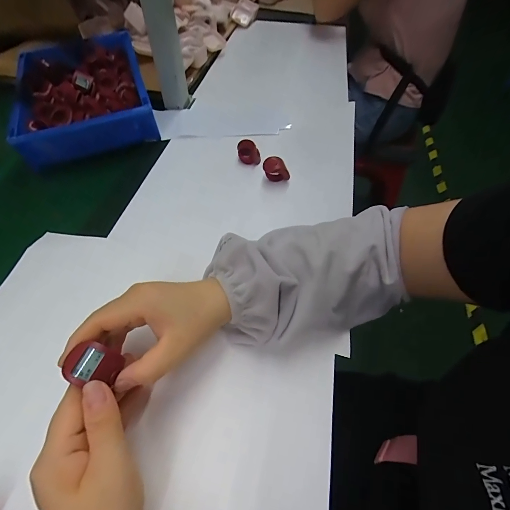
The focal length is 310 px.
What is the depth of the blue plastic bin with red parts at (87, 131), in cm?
60.6
